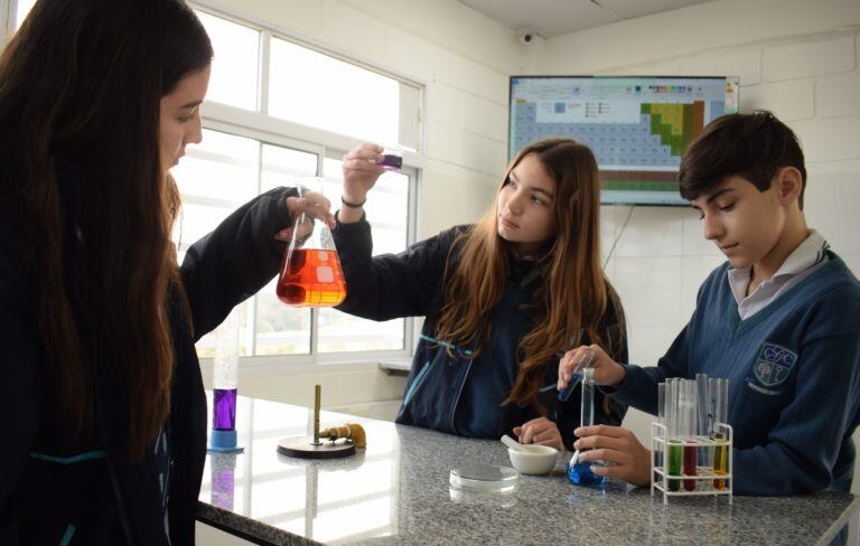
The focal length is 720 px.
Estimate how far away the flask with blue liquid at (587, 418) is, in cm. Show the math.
Opposite edges: (579, 371), (591, 487)
Real size ≈ 18.0 cm
Size in the image = √((591 - 579)² + (487 - 371)²) = 117 px
Depth = focal length × real size / size in the image = 720 × 18.0 / 117 = 110.8 cm
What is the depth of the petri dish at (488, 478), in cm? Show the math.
Opposite edges: (448, 475), (518, 481)
Real size ≈ 10.2 cm
Size in the image = √((518 - 448)² + (481 - 475)²) = 70 px
Depth = focal length × real size / size in the image = 720 × 10.2 / 70 = 104.9 cm
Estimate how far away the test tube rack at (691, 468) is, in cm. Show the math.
Opposite edges: (651, 463), (732, 463)
Real size ≈ 11.4 cm
Size in the image = 732 - 651 = 81 px
Depth = focal length × real size / size in the image = 720 × 11.4 / 81 = 101.3 cm
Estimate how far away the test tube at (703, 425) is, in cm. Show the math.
Opposite edges: (703, 373), (702, 465)
Real size ≈ 13.2 cm
Size in the image = √((703 - 702)² + (465 - 373)²) = 92 px
Depth = focal length × real size / size in the image = 720 × 13.2 / 92 = 103.3 cm
